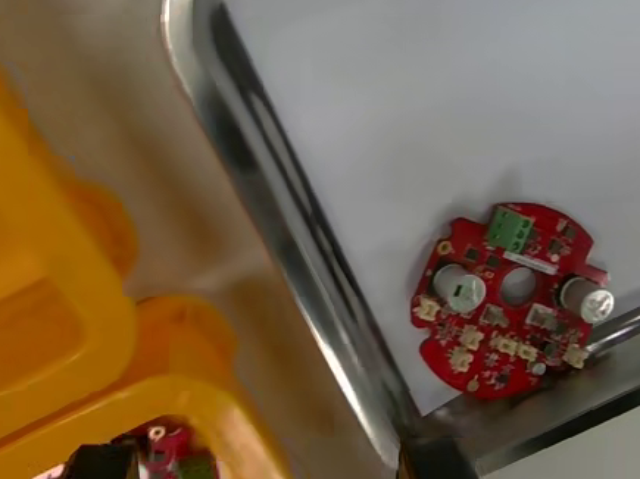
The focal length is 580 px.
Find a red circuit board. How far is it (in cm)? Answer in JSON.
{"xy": [499, 347], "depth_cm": 25.2}
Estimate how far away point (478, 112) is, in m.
0.23
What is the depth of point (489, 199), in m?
0.24
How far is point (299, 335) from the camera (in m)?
0.26
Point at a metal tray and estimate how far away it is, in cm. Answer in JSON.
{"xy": [197, 31], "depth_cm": 18.5}
